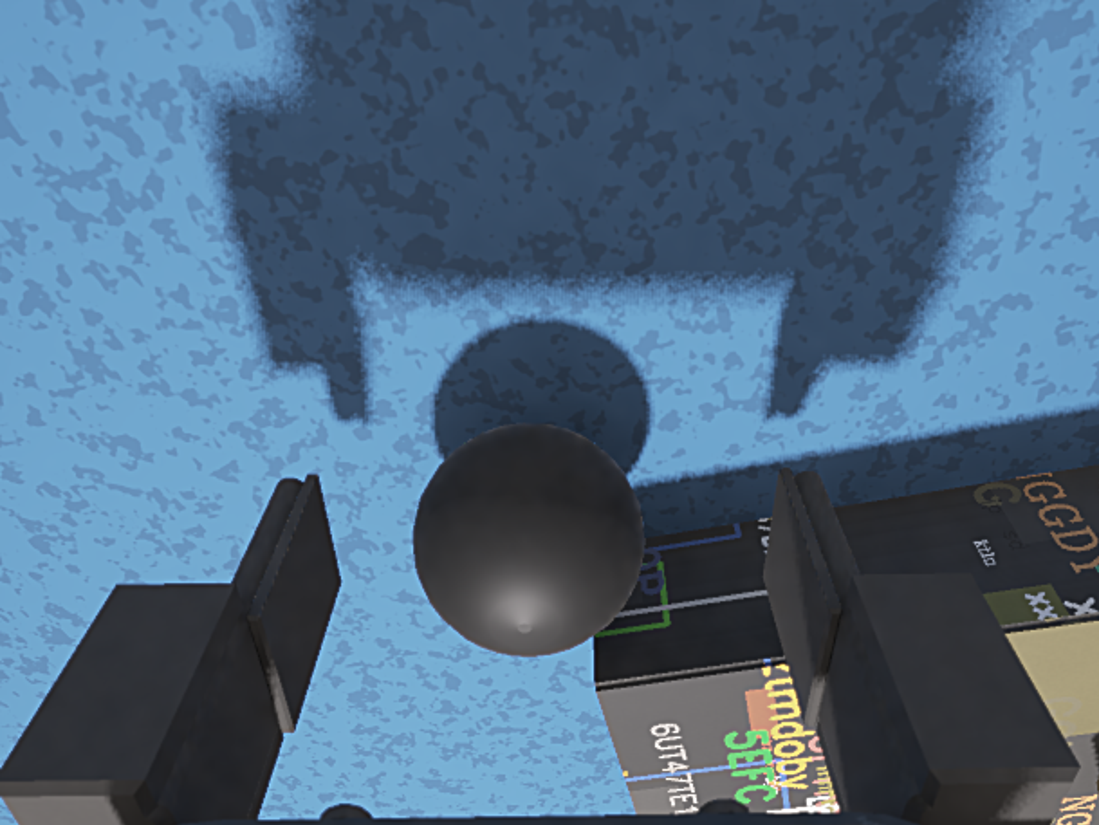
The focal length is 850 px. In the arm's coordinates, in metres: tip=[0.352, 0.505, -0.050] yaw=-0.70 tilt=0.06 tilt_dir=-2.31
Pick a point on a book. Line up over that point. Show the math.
Book: at (1029, 560)
Where the gripper would land: (553, 438)
Error right in the image ≈ 0.085 m
Error up in the image ≈ -0.014 m
Image right, in the arm's axes = (cos(yaw), sin(yaw)) = (cos(-0.70), sin(-0.70)) = (0.765, -0.644)
Image up, in the arm's axes = (-sin(yaw), cos(yaw)) = (0.644, 0.765)
Move = error right · image right + error up · image up = 0.085 · (0.765, -0.644) + (-0.014) · (0.644, 0.765) = (0.056, -0.065) m
New position = tip + move = (0.352, 0.505) + (0.056, -0.065) = (0.408, 0.440) m
Length of the move = √(0.056² + (-0.065)²) = 0.086 m
Lined up before moving (within 0.02 m)? 0.086 ≥ 0.02, so no
